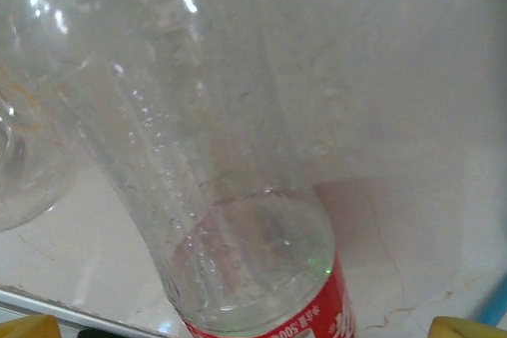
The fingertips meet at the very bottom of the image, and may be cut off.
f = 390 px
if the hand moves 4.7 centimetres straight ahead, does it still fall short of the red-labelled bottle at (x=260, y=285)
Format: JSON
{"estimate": false}
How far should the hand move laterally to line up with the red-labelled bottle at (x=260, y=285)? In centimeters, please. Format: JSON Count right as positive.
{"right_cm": 0.5}
